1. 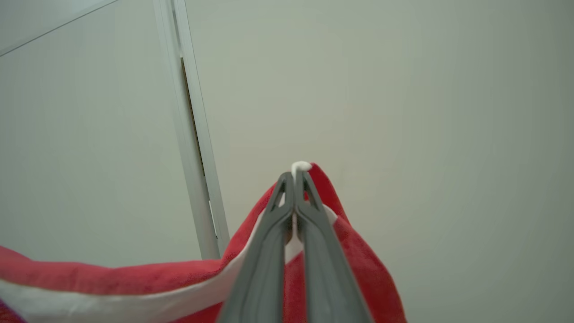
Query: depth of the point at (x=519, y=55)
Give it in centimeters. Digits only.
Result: 41.9
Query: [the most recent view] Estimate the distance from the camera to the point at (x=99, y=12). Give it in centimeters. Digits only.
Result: 54.9
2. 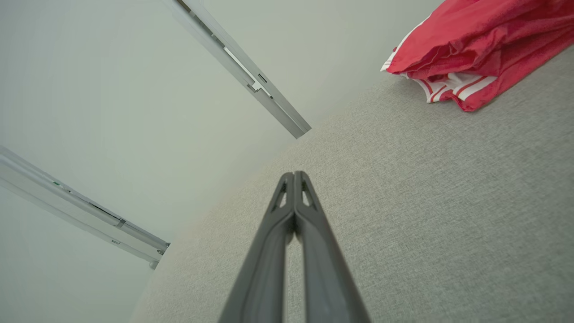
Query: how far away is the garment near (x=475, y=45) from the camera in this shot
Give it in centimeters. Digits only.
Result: 19.1
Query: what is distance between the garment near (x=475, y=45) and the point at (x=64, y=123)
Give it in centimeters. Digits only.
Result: 124.7
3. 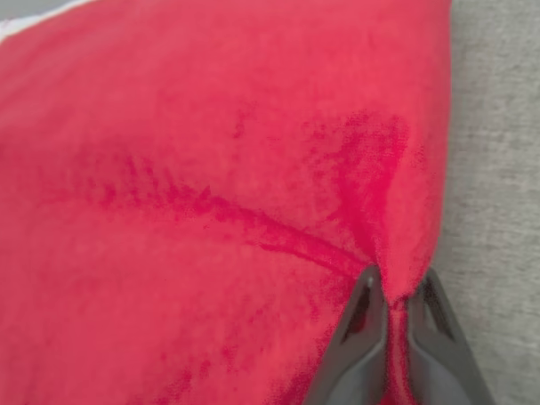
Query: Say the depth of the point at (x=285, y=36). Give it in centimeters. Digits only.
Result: 11.9
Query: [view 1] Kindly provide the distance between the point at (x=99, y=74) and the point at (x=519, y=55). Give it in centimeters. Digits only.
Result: 95.8
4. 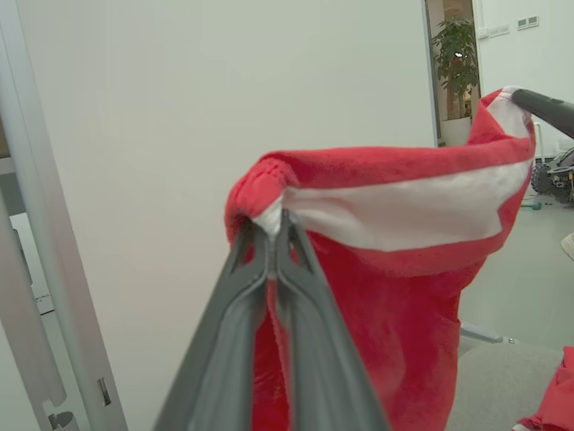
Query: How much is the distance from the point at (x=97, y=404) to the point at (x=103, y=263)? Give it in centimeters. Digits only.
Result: 16.2
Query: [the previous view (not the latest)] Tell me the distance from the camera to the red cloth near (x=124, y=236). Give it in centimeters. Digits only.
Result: 13.2
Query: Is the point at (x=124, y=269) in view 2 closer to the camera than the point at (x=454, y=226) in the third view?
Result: nope
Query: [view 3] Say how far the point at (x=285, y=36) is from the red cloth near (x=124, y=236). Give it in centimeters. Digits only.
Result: 6.9
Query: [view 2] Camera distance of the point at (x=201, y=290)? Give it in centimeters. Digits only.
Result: 35.3
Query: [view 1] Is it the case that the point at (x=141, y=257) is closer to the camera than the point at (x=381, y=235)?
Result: nope
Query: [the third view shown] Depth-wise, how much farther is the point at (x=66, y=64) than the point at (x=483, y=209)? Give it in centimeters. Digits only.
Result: 6.8
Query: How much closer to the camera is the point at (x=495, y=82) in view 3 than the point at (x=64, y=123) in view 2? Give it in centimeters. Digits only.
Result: 73.8
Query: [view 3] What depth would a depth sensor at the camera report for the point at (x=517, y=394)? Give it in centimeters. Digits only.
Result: 7.8
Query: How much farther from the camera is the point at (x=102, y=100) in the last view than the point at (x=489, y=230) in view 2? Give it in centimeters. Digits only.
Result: 22.9
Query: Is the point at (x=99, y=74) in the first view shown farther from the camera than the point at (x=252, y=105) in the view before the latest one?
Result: yep
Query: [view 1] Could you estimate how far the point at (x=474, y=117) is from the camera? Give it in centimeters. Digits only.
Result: 43.0
